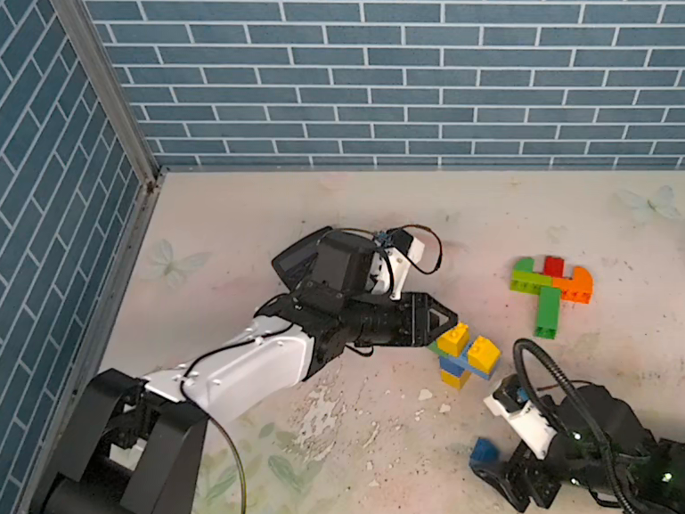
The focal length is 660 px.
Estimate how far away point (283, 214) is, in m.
1.172
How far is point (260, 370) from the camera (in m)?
0.576
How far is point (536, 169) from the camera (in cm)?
125.7
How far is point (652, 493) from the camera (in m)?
0.623
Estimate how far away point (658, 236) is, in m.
1.172
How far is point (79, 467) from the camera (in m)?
0.463
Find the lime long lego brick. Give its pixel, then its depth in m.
(526, 282), 1.059 m
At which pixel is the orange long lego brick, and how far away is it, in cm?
(579, 289), 104.3 cm
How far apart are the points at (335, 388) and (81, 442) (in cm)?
50.5
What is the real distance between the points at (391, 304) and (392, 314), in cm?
1.4
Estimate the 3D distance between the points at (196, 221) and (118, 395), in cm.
72.5
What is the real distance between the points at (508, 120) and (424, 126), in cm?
15.2
